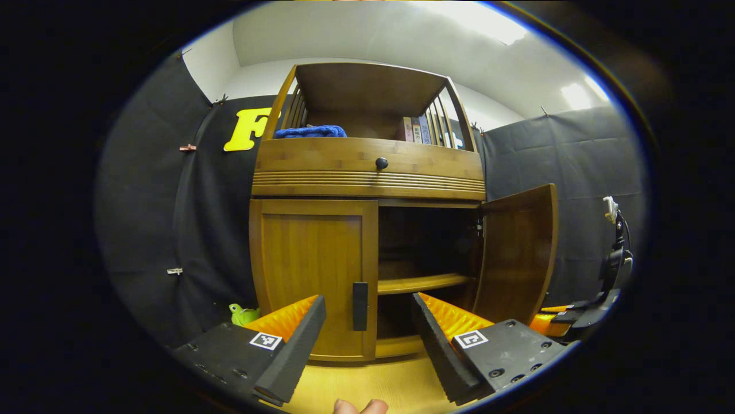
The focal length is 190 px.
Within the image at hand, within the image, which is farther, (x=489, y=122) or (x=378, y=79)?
(x=489, y=122)

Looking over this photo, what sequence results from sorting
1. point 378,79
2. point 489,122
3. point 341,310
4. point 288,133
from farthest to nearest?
point 489,122 > point 378,79 > point 288,133 > point 341,310

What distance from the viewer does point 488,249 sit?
0.363 metres

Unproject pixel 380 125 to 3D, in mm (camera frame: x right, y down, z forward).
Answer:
(67, -472, 820)

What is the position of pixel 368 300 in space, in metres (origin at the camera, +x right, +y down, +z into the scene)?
(0.005, 0.233, 0.367)

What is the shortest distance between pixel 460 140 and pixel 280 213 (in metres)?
1.219

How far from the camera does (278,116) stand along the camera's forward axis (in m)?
0.421

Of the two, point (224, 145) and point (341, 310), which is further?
point (224, 145)

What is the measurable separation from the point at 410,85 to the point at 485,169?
0.949 metres

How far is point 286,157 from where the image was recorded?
367mm

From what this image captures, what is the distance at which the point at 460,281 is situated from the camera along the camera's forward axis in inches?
15.58

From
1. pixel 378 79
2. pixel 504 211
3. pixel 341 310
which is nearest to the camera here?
pixel 504 211

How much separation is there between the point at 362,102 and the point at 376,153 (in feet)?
1.760

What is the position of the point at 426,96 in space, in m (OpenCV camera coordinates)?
(0.266, -0.565, 0.640)

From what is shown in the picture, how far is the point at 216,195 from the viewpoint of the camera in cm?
67.5

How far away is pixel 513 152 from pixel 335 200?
1250 mm

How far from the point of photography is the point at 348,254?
0.371 m

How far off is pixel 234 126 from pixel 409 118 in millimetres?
909

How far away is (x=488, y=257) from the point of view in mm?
358

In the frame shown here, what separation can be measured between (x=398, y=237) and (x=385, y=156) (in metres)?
0.437

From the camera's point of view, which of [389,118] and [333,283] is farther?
[389,118]

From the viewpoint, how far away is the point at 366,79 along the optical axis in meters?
0.556

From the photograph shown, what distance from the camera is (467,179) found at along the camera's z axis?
40.7cm
